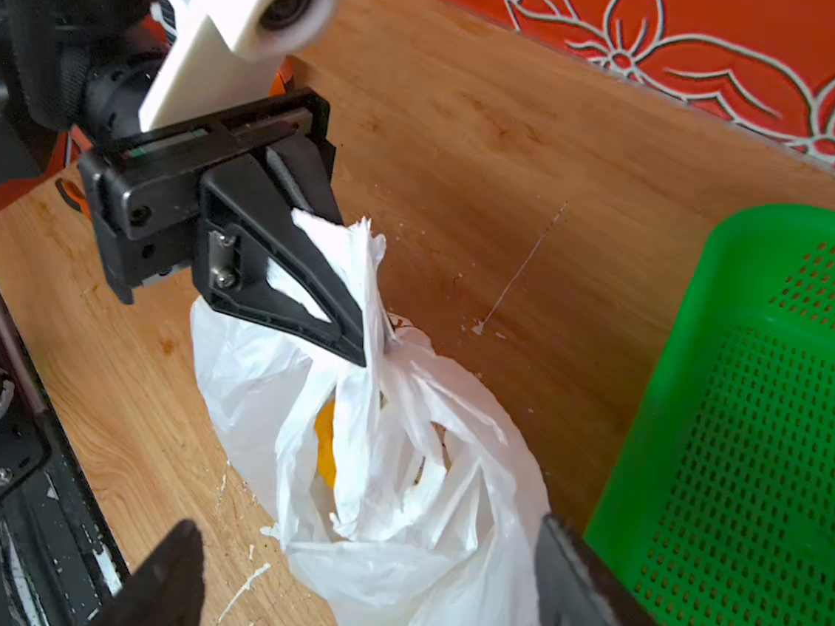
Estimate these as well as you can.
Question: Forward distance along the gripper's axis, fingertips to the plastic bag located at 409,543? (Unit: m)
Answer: 0.052 m in the pointing direction.

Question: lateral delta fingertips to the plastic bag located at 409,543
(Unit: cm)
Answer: I'd say 1.2 cm right.

